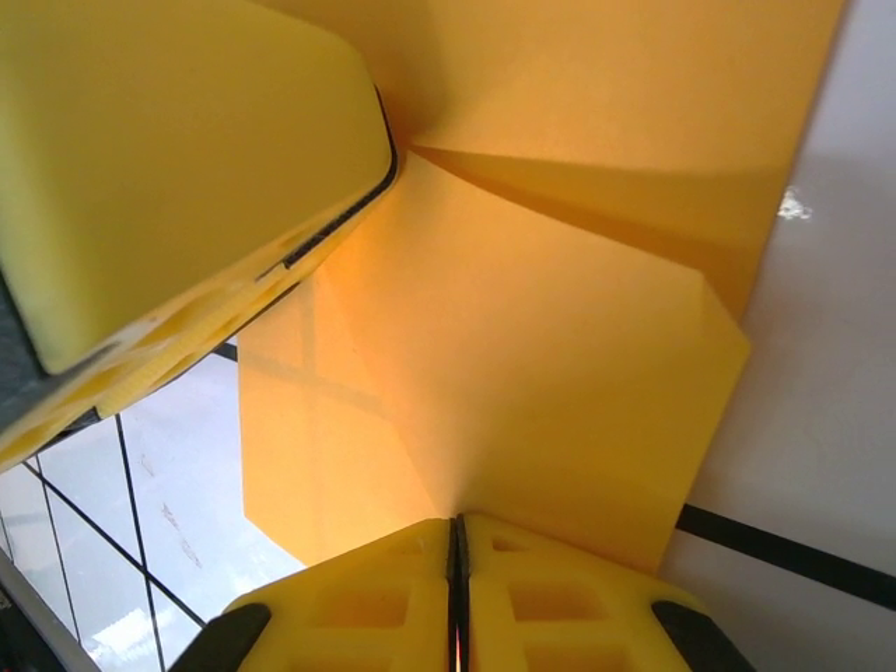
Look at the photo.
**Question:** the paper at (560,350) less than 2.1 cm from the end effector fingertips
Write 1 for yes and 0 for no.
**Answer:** 0

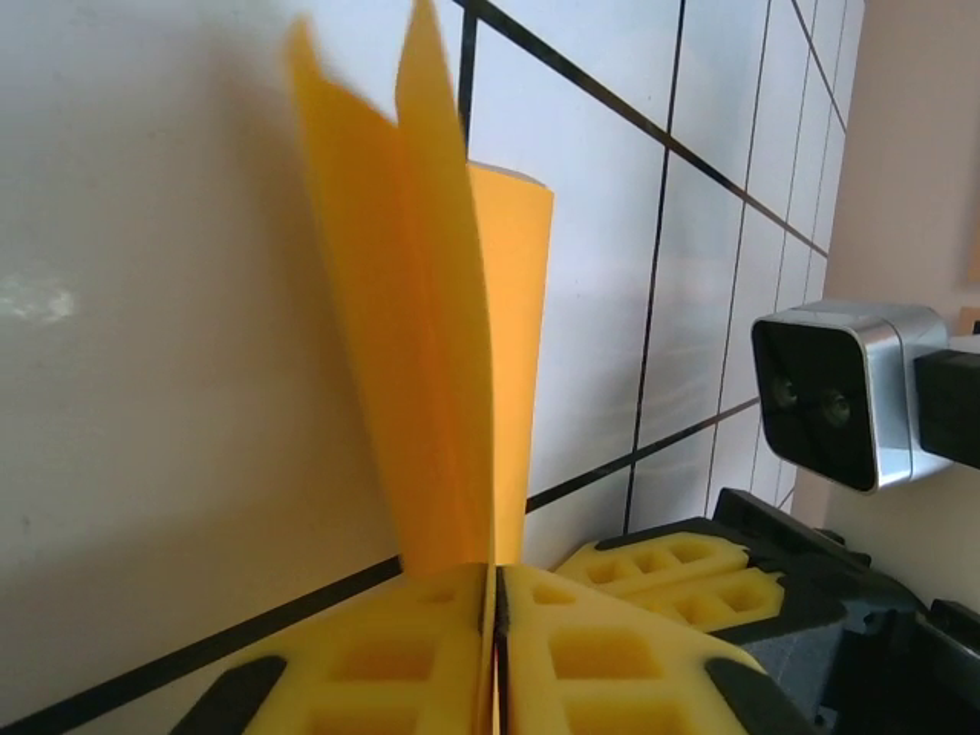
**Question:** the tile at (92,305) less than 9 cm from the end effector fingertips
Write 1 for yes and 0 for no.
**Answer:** 1

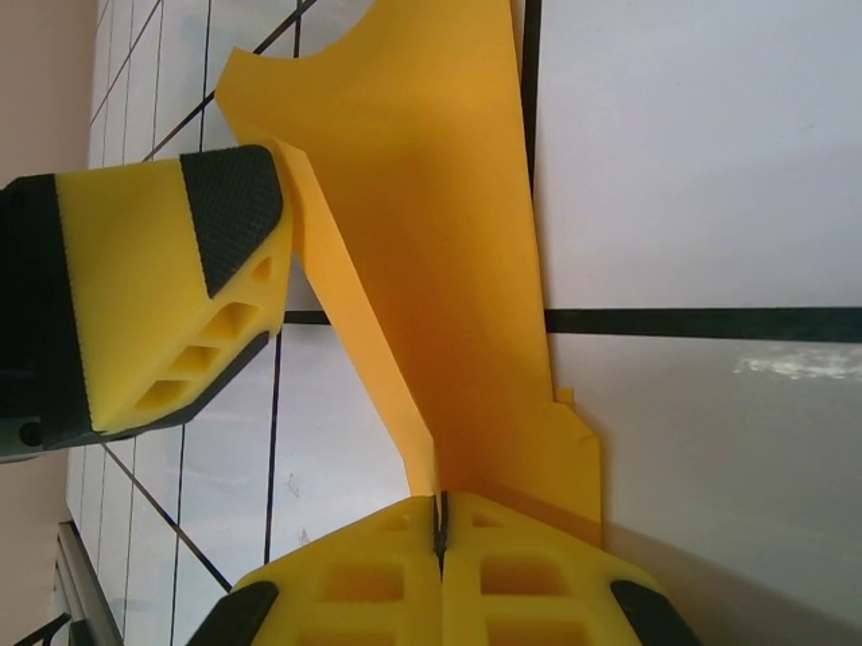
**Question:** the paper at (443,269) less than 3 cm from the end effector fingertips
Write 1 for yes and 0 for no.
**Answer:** 0

